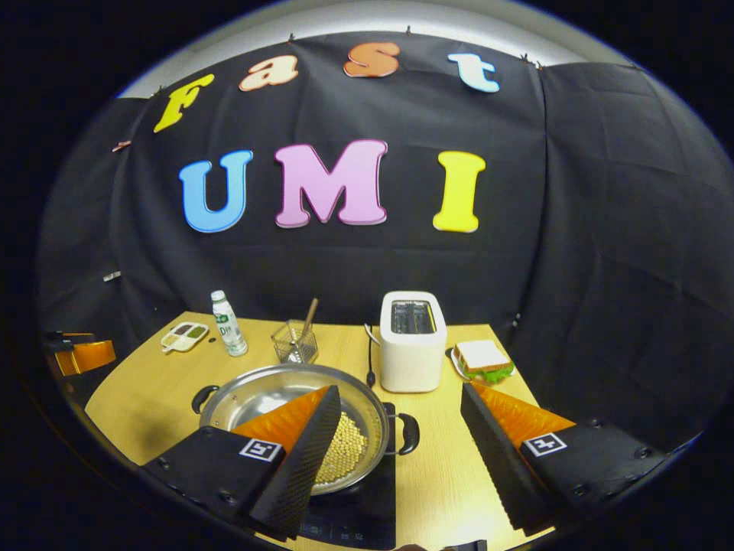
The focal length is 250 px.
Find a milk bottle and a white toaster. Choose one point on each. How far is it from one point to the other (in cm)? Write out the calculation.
Milk bottle: pixel (229, 313), depth ≈ 52.4 cm
White toaster: pixel (411, 340), depth ≈ 42.1 cm
Offset across the image ≈ 45.9 cm
Depth offset = 52.4 - 42.1 = 10.3 cm
Distance = √(offset across the image² + depth offset²) = √(45.9² + 10.3²) = 47.0 cm
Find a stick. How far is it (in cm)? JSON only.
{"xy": [310, 314], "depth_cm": 58.5}
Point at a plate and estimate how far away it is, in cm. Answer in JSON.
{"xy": [457, 366], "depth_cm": 53.8}
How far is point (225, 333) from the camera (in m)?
0.521
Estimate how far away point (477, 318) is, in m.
0.957
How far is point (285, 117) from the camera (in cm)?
57.8
